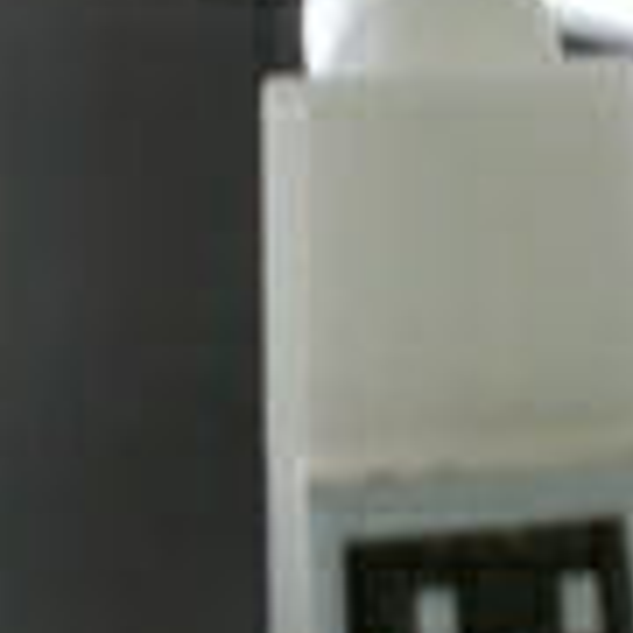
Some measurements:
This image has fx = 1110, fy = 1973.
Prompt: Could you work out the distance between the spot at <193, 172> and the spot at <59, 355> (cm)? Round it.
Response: 7 centimeters

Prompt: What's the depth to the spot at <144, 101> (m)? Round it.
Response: 0.25 meters

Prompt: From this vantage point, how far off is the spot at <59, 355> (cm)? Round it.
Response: 31 centimeters

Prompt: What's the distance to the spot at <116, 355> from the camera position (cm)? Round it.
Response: 31 centimeters

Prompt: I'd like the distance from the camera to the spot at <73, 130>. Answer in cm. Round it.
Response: 26 centimeters

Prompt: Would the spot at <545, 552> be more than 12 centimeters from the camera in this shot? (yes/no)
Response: No

